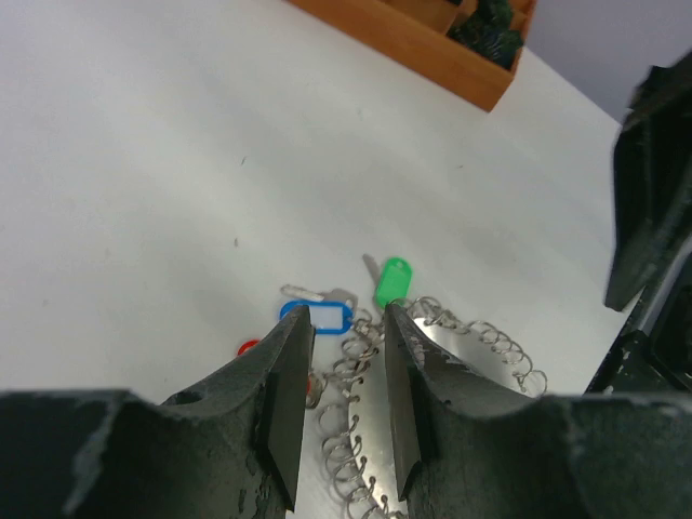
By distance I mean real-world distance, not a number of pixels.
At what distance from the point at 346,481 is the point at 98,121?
306mm

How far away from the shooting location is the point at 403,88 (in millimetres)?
464

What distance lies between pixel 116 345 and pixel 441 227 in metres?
0.26

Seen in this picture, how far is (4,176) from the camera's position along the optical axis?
0.27m

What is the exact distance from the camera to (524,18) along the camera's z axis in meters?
0.56

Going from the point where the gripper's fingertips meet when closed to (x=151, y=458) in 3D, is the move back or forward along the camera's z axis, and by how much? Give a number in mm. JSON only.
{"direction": "back", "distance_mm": 112}

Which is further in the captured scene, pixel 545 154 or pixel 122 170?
pixel 545 154

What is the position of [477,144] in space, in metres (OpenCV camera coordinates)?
(0.134, -0.123, 0.451)

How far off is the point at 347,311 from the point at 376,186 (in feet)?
0.42

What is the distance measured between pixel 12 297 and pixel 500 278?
1.104 feet

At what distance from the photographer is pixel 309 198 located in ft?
1.11

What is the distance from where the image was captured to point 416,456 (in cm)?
7.6

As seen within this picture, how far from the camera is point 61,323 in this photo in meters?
0.23

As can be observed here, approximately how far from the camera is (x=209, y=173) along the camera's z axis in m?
0.32

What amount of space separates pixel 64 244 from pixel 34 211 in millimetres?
32

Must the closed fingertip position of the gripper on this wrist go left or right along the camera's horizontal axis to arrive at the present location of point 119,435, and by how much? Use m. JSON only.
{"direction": "left", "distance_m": 0.016}

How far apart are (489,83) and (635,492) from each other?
49.8 centimetres

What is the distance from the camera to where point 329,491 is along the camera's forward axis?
229 millimetres

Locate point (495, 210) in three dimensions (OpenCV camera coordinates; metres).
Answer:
(0.136, -0.046, 0.401)

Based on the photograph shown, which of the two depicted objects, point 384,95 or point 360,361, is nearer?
point 360,361

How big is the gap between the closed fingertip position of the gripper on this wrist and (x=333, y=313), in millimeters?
139

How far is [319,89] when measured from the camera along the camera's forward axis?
1.369 ft

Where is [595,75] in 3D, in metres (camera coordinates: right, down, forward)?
(0.365, -0.277, 0.628)

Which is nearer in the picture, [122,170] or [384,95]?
[122,170]

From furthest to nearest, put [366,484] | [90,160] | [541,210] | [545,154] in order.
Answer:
[545,154]
[541,210]
[90,160]
[366,484]

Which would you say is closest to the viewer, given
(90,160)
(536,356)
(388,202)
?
(90,160)

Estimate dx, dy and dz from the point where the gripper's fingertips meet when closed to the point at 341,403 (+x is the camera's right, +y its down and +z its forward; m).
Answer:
(-0.005, 0.069, 0.108)
